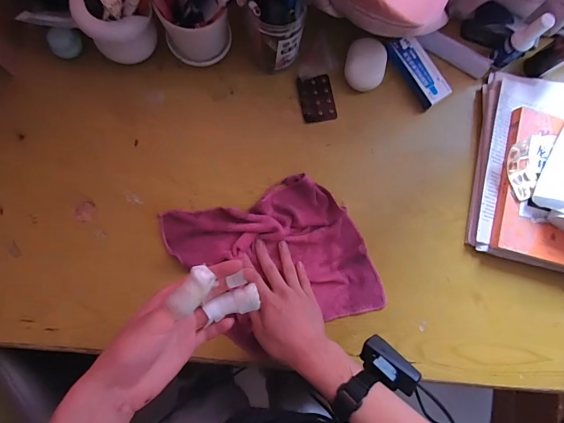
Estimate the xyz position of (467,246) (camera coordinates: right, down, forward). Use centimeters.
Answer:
(30.0, 5.6, 55.5)

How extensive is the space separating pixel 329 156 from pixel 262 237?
173mm

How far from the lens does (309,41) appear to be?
0.546 meters

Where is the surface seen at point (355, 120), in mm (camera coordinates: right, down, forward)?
(122, -150, 566)

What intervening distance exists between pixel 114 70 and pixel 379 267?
520 mm

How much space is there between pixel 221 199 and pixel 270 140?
12.4cm

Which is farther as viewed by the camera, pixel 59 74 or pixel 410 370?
pixel 59 74

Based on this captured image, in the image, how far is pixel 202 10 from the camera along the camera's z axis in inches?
18.02

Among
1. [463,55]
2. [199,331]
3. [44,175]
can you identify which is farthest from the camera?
[463,55]

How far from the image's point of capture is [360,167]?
22.24 inches

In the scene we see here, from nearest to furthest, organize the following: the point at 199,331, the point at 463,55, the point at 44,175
the point at 199,331 < the point at 44,175 < the point at 463,55

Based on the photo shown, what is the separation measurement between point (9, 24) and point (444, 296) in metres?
0.769

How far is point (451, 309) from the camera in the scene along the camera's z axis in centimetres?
54.1

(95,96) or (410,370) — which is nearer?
(410,370)

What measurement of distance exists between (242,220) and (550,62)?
570 millimetres

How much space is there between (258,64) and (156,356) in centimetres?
44.1

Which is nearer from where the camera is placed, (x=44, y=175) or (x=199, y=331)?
(x=199, y=331)

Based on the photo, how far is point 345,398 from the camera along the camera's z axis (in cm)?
36.7

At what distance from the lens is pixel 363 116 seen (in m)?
0.568

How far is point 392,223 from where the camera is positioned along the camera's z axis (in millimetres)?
559

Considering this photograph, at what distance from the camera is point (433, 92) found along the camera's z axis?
1.823ft

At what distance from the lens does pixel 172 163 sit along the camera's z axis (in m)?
0.525

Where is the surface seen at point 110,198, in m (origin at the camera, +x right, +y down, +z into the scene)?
(-0.257, -0.020, 0.513)
